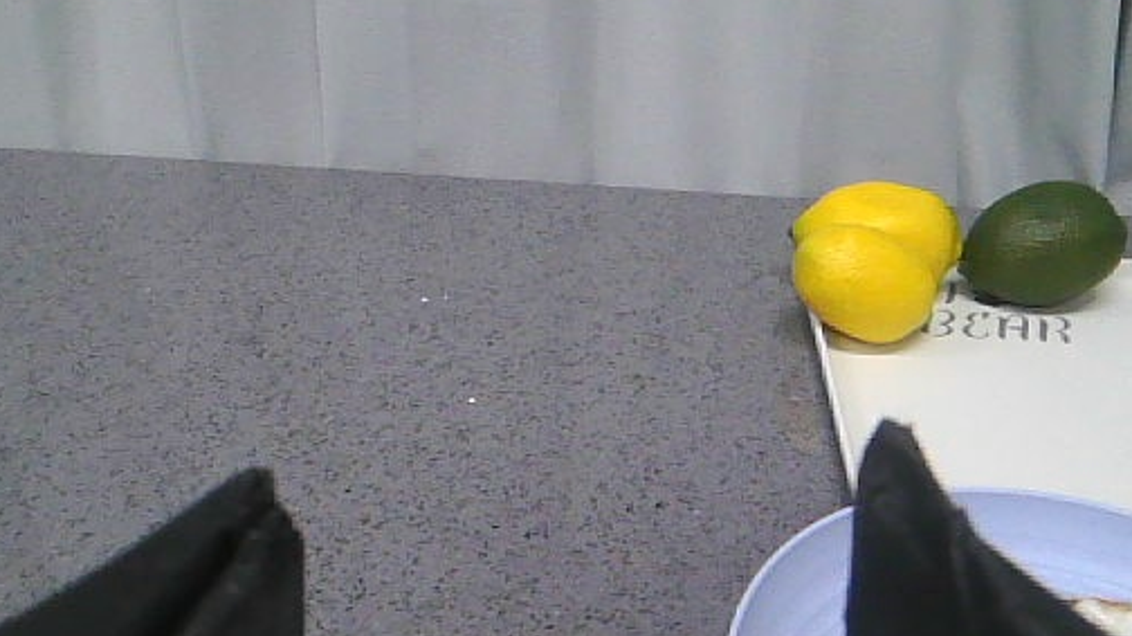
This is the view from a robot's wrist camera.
**Question:** Which border of the frame, right or left, lies furthest from the lemon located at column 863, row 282?
**Answer:** Left.

**Question:** If I flick the lemon sideways toward whichever left-or-right border of the image is closest, does it go right or left?
**Answer:** Right.

